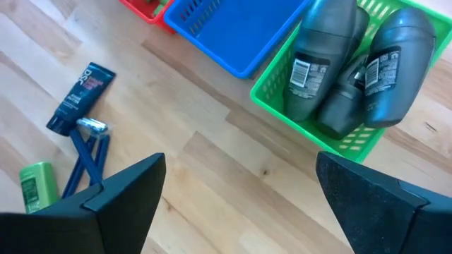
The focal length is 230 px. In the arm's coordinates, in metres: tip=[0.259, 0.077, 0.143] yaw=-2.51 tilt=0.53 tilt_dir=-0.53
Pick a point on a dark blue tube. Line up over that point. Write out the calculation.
Dark blue tube: at (80, 99)
Going straight down, the gripper lands at: (266, 160)
Error right in the image ≈ -0.232 m
Error up in the image ≈ 0.076 m
Image right, in the arm's axes = (cos(yaw), sin(yaw)) = (cos(-2.51), sin(-2.51)) = (-0.807, -0.590)
Image up, in the arm's axes = (-sin(yaw), cos(yaw)) = (0.590, -0.807)
Move = error right × image right + error up × image up = -0.232 × (-0.807, -0.590) + 0.076 × (0.590, -0.807) = (0.232, 0.076) m
Goal = tip + move = (0.259, 0.077) + (0.232, 0.076) = (0.491, 0.153) m
Length of the move = √(0.232² + 0.076²) = 0.244 m
Lined up before the move (within 0.02 m)? 0.244 ≥ 0.02, so no
